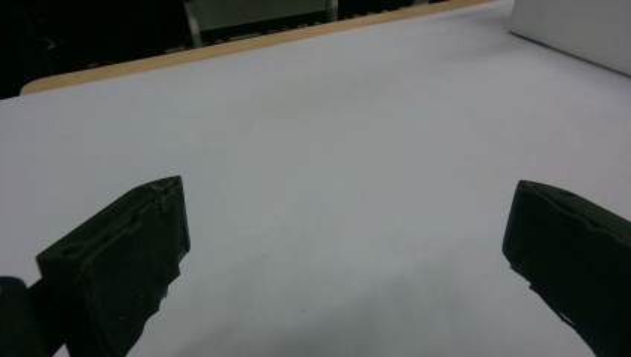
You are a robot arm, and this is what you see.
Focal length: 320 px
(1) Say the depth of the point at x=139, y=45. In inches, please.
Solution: 61.0 inches
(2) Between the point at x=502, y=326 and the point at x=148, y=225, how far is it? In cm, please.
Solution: 15.8 centimeters
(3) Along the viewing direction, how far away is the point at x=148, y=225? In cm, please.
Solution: 7.2 centimeters
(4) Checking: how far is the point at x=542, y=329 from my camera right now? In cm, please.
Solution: 14.8 centimeters
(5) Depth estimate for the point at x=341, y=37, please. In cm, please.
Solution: 42.7 centimeters
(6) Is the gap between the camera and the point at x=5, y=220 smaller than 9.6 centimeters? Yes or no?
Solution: No
